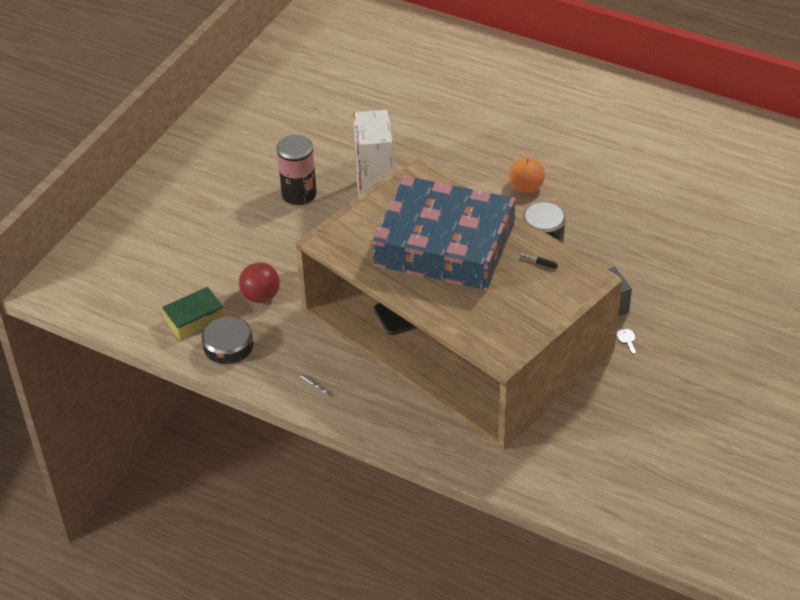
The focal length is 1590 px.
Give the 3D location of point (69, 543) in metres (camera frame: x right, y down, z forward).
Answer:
(-0.686, 0.505, 3.309)

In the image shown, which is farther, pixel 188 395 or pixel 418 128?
pixel 188 395

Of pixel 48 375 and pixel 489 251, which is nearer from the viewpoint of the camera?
pixel 489 251

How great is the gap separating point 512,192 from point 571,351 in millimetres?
500

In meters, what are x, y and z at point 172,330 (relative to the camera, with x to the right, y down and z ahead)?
(-0.391, 0.052, 2.738)

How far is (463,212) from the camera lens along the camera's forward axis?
2599 millimetres

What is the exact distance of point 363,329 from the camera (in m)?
2.716

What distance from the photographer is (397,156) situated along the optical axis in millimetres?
3039

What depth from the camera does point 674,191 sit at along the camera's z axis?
116.24 inches

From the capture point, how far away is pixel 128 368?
328.8 centimetres

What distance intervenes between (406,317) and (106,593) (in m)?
1.080

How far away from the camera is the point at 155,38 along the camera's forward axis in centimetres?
449.6

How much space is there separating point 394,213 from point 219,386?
41.0 centimetres

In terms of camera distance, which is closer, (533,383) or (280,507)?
(533,383)

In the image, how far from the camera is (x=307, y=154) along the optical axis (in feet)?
9.415

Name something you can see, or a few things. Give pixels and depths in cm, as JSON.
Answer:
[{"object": "box", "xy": [444, 232], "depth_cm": 256.8}]

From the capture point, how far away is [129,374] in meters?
3.301

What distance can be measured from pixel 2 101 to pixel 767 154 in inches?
87.16
